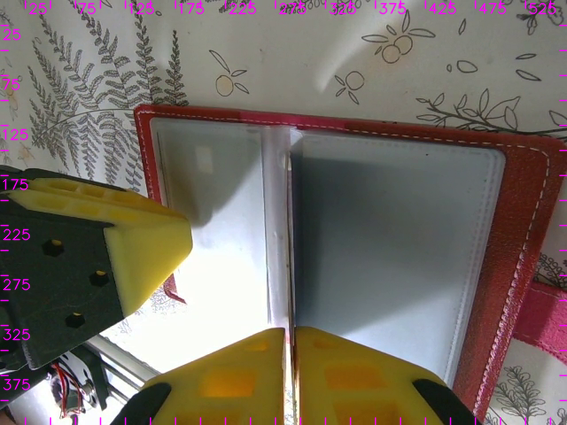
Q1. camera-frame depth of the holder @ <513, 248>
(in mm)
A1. 96

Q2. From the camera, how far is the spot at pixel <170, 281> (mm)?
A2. 189

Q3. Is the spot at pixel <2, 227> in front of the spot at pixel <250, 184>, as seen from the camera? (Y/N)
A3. Y

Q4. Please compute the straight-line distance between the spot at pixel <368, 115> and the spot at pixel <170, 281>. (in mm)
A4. 138

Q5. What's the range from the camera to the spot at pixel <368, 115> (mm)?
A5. 108

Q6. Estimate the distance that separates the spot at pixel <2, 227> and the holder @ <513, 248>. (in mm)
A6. 149

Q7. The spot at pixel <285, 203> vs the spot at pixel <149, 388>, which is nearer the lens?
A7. spot at pixel <149, 388>

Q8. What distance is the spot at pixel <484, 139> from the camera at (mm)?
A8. 92

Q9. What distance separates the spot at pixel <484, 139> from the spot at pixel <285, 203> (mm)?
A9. 66

